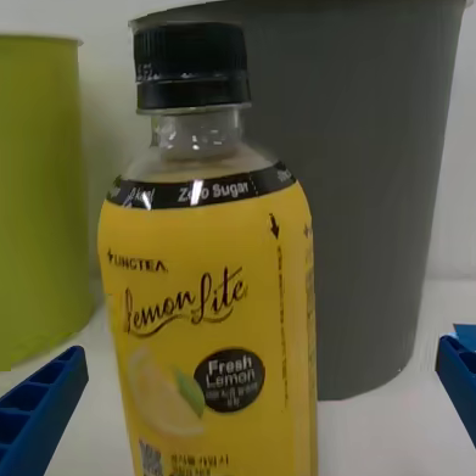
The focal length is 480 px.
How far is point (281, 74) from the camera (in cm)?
22.1
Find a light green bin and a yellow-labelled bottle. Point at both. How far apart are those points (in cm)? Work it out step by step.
Light green bin: at (29, 230), depth ≈ 33.3 cm
Yellow-labelled bottle: at (206, 262), depth ≈ 11.5 cm
Offset across the image ≈ 15.0 cm
Depth offset = 33.3 - 11.5 = 21.8 cm
Total distance = √(offset across the image² + depth offset²) = √(15.0² + 21.8²) = 26.5 cm
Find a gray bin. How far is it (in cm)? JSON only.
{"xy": [362, 106], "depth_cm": 23.1}
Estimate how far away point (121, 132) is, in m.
0.45
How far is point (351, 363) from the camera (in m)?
0.29
